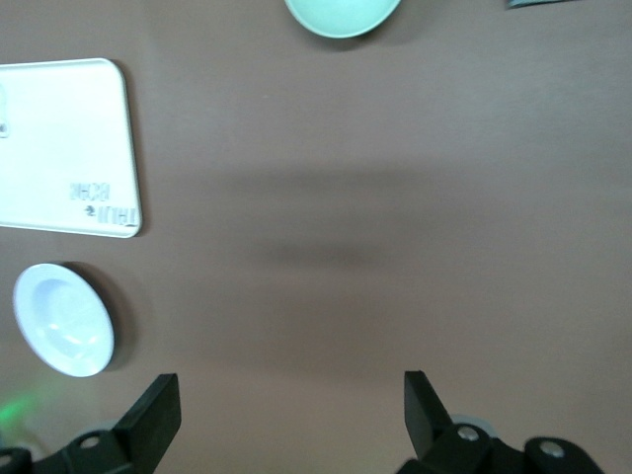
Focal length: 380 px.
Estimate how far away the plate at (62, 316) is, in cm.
66.7
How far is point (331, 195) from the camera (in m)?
0.499
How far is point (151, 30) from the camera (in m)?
0.516
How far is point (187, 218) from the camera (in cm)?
57.8
